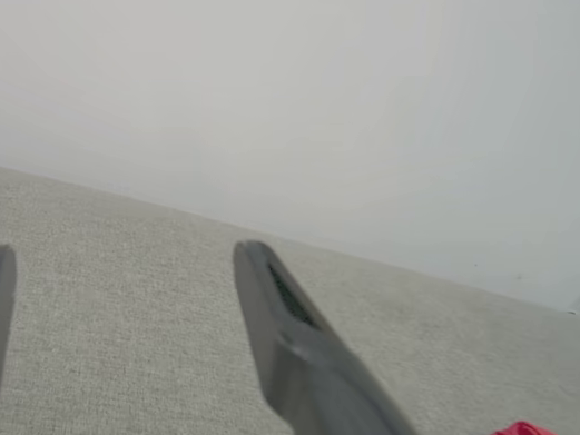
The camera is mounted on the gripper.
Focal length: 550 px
<question>What's the range from the camera to the spot at <554, 364>, in m?</question>
<answer>0.480 metres</answer>
<question>The spot at <449, 42> vs the spot at <65, 60>: is the first one farther from the camera? Write 1 for yes and 0 for no.</question>
<answer>1</answer>
<question>Of the spot at <242, 177> and the spot at <461, 376>, which lies nearer to the camera?</question>
<answer>the spot at <461, 376></answer>
<question>Give me the depth of the spot at <67, 274>. (Unit: m)</question>
<answer>0.317 metres</answer>
